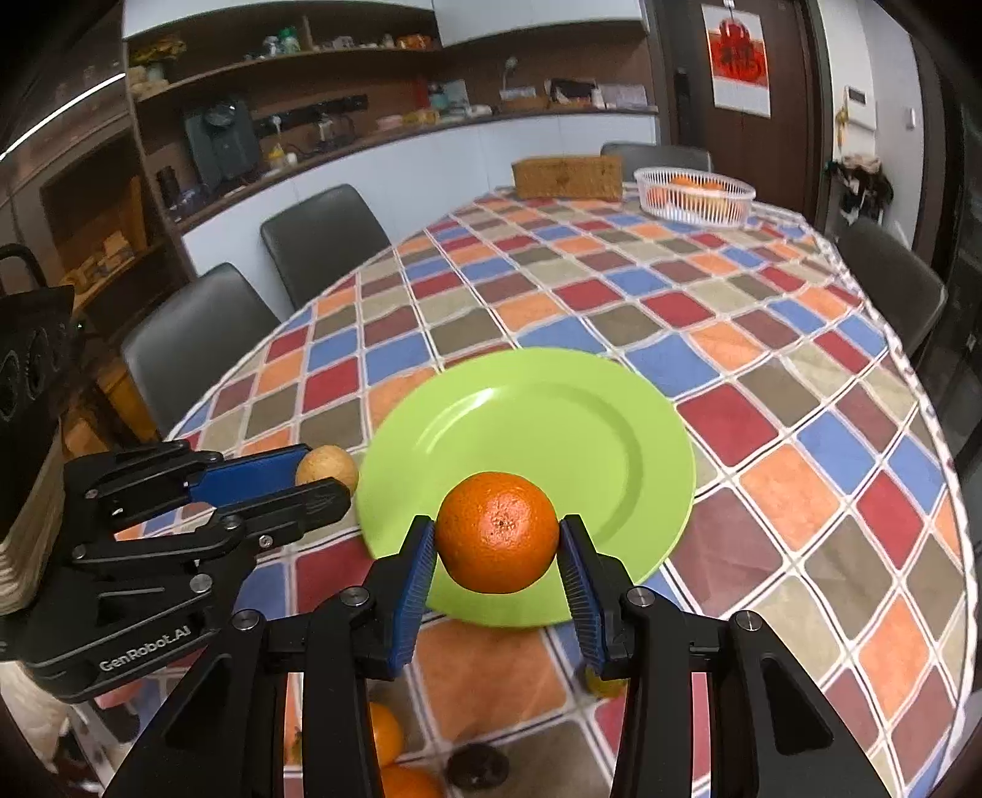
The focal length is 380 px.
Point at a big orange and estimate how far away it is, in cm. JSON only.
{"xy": [496, 522], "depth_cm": 10.6}
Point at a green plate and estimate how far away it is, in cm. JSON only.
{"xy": [564, 419], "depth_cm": 27.1}
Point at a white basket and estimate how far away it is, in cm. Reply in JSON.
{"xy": [680, 203], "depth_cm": 57.9}
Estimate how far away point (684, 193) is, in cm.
55.1
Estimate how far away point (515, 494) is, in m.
0.112
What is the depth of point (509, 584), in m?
0.106
